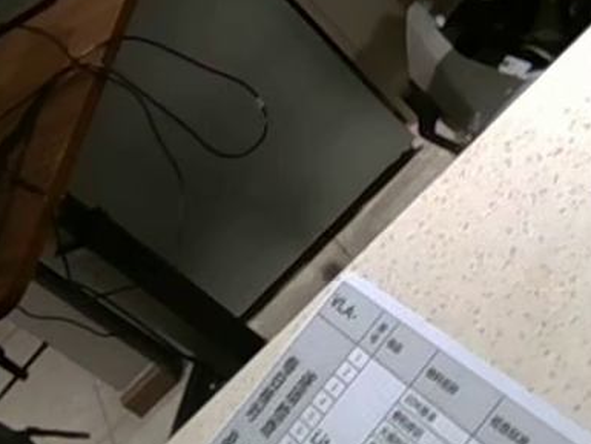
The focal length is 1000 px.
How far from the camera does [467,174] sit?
49.2 centimetres

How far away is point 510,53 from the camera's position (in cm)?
152.8

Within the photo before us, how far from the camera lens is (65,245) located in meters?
1.318

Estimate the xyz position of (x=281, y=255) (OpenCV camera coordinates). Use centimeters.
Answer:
(-2.8, 6.6, 195.0)

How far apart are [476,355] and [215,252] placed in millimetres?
1504

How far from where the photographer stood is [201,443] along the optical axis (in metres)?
0.503

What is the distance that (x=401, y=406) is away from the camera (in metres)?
0.434

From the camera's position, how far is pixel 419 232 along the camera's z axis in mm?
489

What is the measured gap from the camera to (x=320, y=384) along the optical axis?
1.552ft

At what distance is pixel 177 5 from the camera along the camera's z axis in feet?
5.434

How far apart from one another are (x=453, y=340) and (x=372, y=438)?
0.055 metres

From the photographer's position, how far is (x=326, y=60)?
1.815 metres

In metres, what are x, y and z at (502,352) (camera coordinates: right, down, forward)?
(0.085, 0.054, 0.416)

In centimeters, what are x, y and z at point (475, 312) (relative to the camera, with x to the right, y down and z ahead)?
(7.8, 3.9, 43.7)
